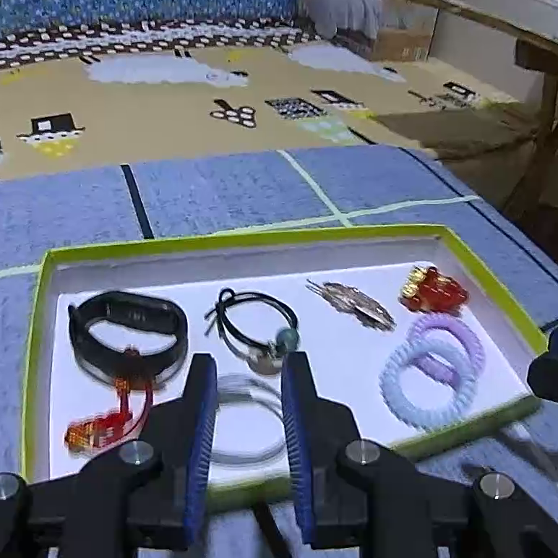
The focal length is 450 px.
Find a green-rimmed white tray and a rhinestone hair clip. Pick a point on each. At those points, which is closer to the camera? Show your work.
Green-rimmed white tray: pixel (40, 319), depth ≈ 21.0 cm
Rhinestone hair clip: pixel (355, 304), depth ≈ 27.4 cm
Compare the depths: 21.0 < 27.4
Answer: green-rimmed white tray
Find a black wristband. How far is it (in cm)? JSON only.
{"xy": [127, 333], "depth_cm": 24.1}
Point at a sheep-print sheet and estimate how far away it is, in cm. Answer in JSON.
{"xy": [109, 95], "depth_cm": 75.5}
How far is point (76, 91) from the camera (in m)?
0.761
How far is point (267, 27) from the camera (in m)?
1.372
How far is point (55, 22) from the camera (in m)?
1.092
